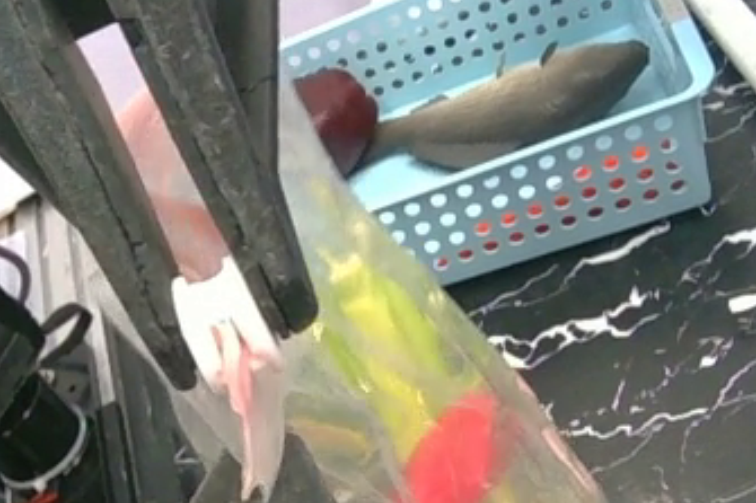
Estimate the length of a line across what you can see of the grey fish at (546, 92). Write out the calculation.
Physical size ≈ 19.3 cm
Endpoints: (365, 159), (648, 56)
Apparent size = √((648 − 365)² + (159 − 56)²) = 301 px
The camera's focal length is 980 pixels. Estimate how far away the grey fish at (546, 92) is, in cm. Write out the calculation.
Distance = focal length × physical size ÷ apparent size = 980 × 19.3 ÷ 301 = 62.8 cm
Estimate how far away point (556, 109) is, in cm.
59.3
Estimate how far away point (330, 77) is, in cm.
66.1
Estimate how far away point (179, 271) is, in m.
0.119
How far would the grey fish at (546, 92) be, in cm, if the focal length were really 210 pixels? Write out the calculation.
Distance = focal length × physical size ÷ apparent size = 210 × 19.3 ÷ 301 = 13.5 cm
